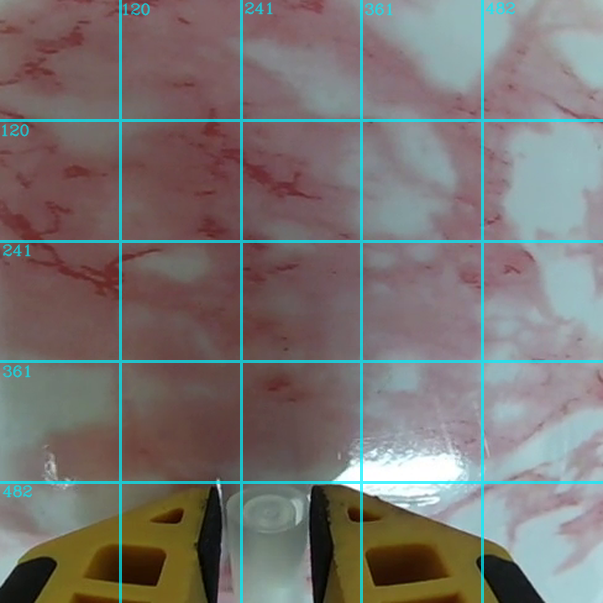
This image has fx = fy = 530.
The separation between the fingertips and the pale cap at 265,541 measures 1.0 cm.
